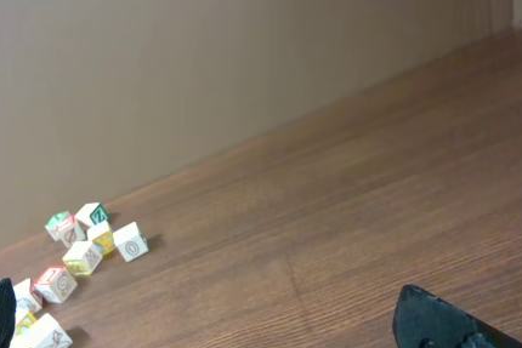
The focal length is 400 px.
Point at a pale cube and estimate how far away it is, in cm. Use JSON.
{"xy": [83, 257], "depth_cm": 47.3}
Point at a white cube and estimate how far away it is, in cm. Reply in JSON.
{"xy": [129, 239], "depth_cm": 46.1}
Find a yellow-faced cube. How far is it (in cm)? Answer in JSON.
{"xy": [100, 233], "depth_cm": 49.6}
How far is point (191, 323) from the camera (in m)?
0.34
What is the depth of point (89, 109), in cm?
59.3
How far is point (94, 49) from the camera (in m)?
0.56
